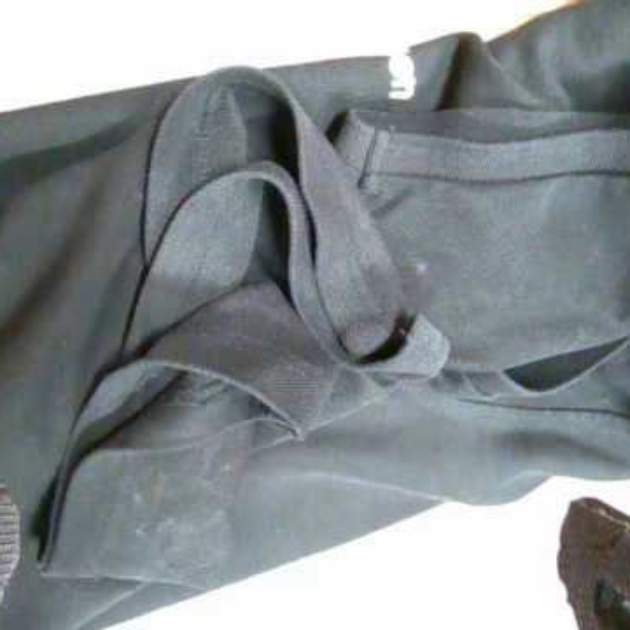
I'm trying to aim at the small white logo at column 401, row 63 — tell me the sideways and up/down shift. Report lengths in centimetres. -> right by 4.0 centimeters / up by 6.4 centimeters
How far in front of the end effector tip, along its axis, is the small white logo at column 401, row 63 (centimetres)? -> 15.5 centimeters
